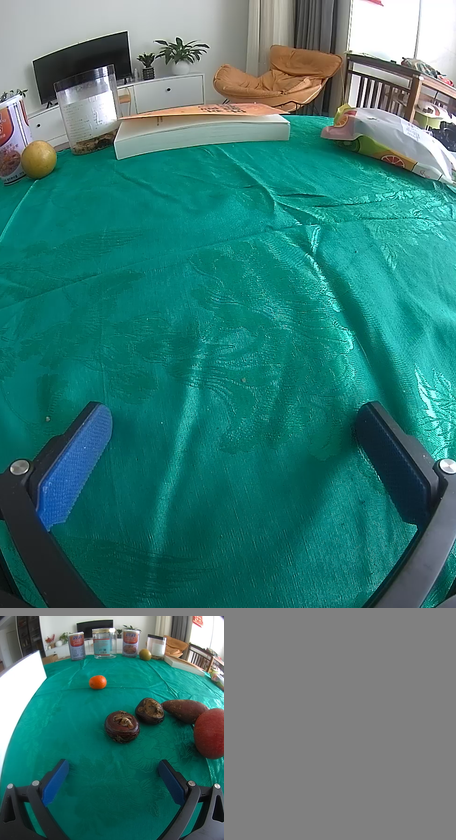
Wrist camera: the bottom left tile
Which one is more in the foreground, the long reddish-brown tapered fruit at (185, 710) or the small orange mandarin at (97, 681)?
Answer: the long reddish-brown tapered fruit
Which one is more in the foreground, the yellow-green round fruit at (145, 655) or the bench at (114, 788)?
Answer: the bench
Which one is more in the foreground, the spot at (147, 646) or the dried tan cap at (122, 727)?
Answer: the dried tan cap at (122, 727)
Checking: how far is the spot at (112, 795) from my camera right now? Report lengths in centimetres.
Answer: about 9.2 cm
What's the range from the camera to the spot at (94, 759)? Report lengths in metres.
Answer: about 0.115 m
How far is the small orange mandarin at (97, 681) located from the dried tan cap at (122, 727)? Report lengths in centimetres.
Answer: about 11.4 cm
